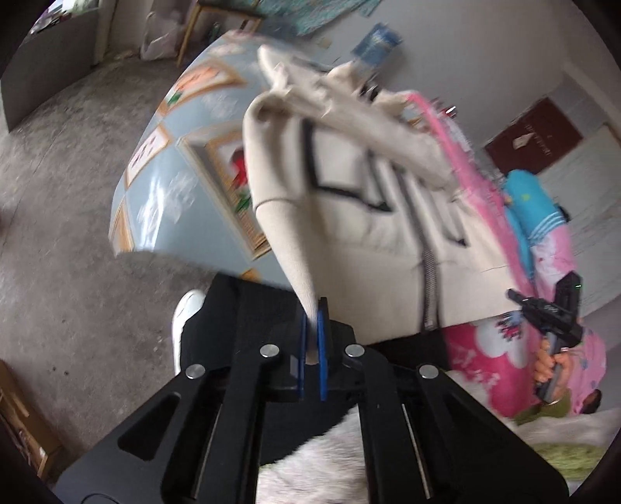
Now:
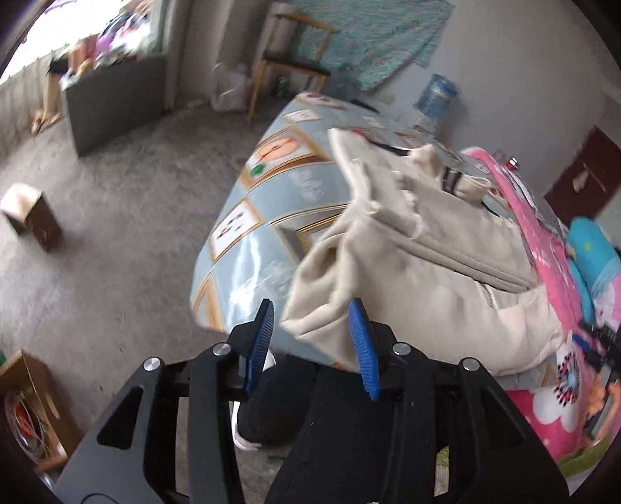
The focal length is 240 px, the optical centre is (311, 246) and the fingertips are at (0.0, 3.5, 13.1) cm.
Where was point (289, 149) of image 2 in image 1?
[207, 78]
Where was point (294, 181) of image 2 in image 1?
[208, 103]
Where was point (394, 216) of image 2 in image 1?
[305, 97]
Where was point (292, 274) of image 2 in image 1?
[197, 182]
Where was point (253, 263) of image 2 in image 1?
[160, 179]
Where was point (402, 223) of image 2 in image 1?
[312, 104]
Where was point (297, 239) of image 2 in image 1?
[205, 152]
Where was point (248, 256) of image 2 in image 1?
[156, 174]
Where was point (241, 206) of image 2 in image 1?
[155, 132]
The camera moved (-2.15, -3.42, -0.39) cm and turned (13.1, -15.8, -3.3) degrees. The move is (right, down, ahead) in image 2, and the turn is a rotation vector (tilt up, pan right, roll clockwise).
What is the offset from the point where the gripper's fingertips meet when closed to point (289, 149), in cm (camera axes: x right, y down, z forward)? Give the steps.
In image 1: (207, 78)
Lens distortion: too large to triangulate
Estimated depth ≈ 32.4 cm
Right of the camera ≈ -3.2 cm
Down from the camera ≈ -14.0 cm
From the fingertips = (right, down, depth) − fingertips = (-3.2, -14.0, 32.4) − (0.0, 3.5, 13.1) = (-3.2, -17.5, 19.3) cm
Between the fingers? no
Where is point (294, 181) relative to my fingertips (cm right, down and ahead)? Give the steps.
In image 1: (208, 103)
Lens distortion: too large to triangulate
Estimated depth ≈ 27.4 cm
Right of the camera ≈ -2.0 cm
Down from the camera ≈ -7.7 cm
From the fingertips = (right, down, depth) − fingertips = (-2.0, -7.7, 27.4) − (0.0, 3.5, 13.1) = (-2.0, -11.2, 14.3) cm
Between the fingers? no
